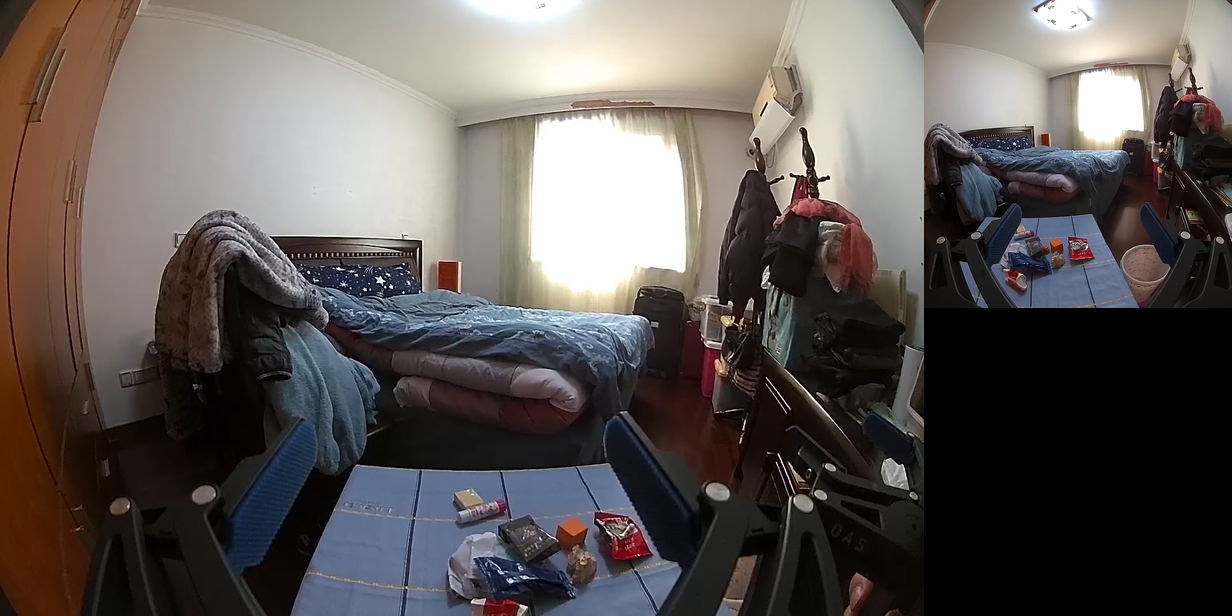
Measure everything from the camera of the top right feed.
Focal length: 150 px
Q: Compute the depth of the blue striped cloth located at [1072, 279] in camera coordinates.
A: about 0.306m
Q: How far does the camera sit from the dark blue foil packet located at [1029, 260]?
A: about 0.335m
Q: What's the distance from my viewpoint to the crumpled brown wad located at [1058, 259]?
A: about 0.359m
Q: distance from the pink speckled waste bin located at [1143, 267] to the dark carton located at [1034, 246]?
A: about 0.548m
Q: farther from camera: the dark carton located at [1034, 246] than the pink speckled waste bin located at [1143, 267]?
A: no
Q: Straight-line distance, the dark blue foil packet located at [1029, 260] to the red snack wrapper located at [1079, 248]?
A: about 0.176m
